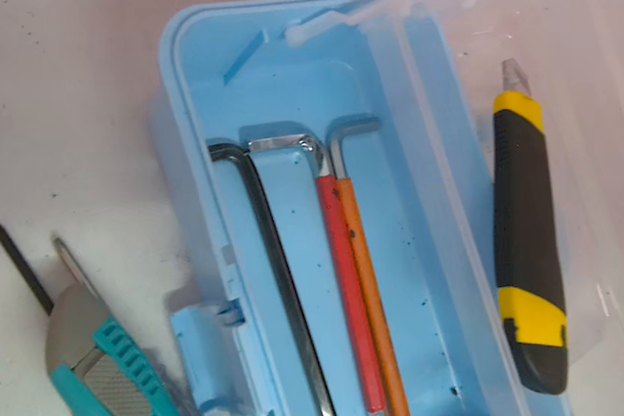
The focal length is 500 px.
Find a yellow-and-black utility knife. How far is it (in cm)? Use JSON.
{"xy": [525, 244], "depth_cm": 24.5}
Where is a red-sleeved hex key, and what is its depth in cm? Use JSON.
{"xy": [354, 290], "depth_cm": 28.8}
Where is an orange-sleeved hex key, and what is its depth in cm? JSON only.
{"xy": [382, 328], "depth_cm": 29.1}
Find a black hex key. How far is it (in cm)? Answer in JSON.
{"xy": [288, 290], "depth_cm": 27.0}
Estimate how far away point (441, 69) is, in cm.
27.4
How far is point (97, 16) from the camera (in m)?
0.257
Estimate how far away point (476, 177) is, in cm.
27.4
